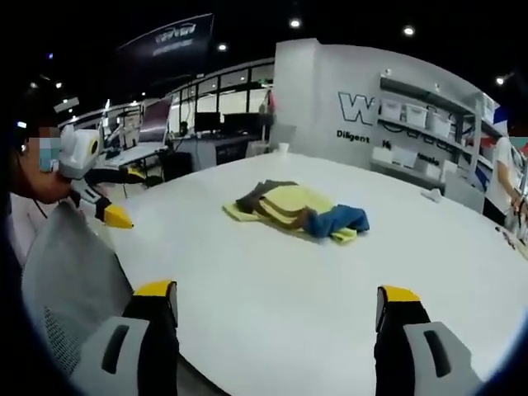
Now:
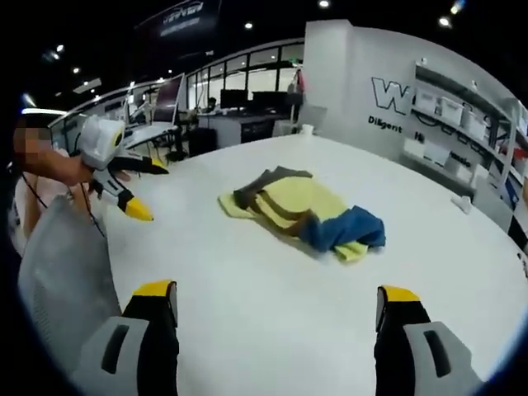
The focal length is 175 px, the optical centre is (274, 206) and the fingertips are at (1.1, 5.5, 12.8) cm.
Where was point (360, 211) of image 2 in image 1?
[344, 207]
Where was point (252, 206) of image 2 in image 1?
[257, 210]
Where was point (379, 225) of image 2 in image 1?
[362, 213]
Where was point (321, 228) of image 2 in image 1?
[319, 219]
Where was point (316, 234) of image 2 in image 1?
[316, 224]
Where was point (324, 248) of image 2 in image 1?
[323, 234]
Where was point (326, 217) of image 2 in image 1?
[321, 211]
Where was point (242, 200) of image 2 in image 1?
[247, 206]
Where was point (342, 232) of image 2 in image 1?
[335, 221]
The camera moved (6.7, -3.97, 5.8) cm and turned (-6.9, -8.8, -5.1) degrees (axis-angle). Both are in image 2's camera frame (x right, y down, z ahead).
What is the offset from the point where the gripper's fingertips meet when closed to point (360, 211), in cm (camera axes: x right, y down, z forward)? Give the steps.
Same point in image 1: (344, 207)
Lens distortion: too large to triangulate
Depth by eye ≈ 32.4 cm
Right of the camera ≈ 17.4 cm
Down from the camera ≈ 1.0 cm
From the fingertips = (right, down, depth) − fingertips = (17.4, 1.0, 32.4) − (1.1, 5.5, 12.8) = (16.3, -4.5, 19.6) cm
Would the fingertips close on that exact spot? no
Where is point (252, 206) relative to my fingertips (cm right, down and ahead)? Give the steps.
Same point in image 1: (257, 210)
Lens distortion: small
Corrected for the turn = (257, 210) rotated by (6.9, 8.8, 5.1) degrees = (285, 189)
Disparity in x = 285 − 252 = 33 px
Pixels from centre = 285 − 274 = 11 px
Depth = (focal length × move right − pixels from centre × move ahead) / disparity = (175 × 6.7 − 11 × 5.8) / 33 = (1172.5 − 63.8) / 33 = 1108.7 / 33 = 33.6 cm
Right of the camera = (x − centre x) × depth / focal length = (252 − 274) × 33.6 / 175 = -4.2 cm
Down from the camera = (y − centre y) × depth / focal length = (206 − 206) × 33.6 / 175 = 0.0 cm
From the fingertips = (right, down, depth) − fingertips = (-4.2, 0.0, 33.6) − (1.1, 5.5, 12.8) = (-5.3, -5.5, 20.8) cm
Would the fingertips close on that exact spot? no
